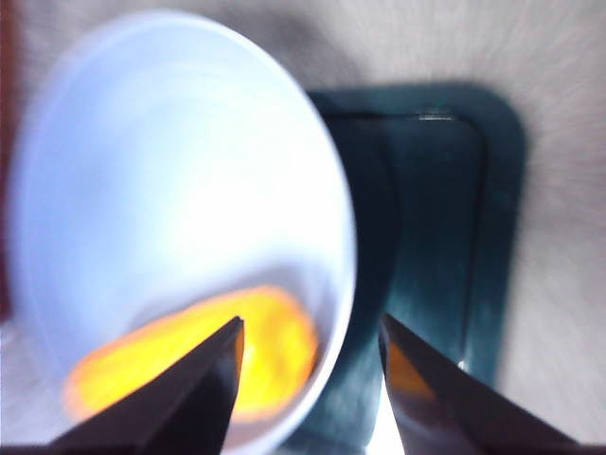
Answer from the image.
- I'm trying to tell which is farther from the camera, the light blue plate located at column 169, row 170 or the flat black tray located at column 436, row 189.
= light blue plate
- How far off is the spot at column 90, row 367 from whoever took this picture in m? Round it.
= 0.20
- Is the spot at column 449, row 181 more than 0.2 m from where the picture was taken? Reply YES or NO.
= NO
- How far from the camera would you say the spot at column 296, row 223 is in m? Round it.
= 0.19
- Not the pixel distance, the real one: how far is the spot at column 296, row 223 from the light blue plate located at column 169, row 170 in m? Round it.
= 0.08
- Would you say the spot at column 526, row 294 sits under 0.3 m away from the camera? Reply YES or NO.
= YES
- Would the spot at column 496, row 80 be farther from the viewpoint than the spot at column 335, row 375? Reply YES or NO.
= NO
- i need the depth for the spot at column 28, row 19
[m] Round it.
= 0.28
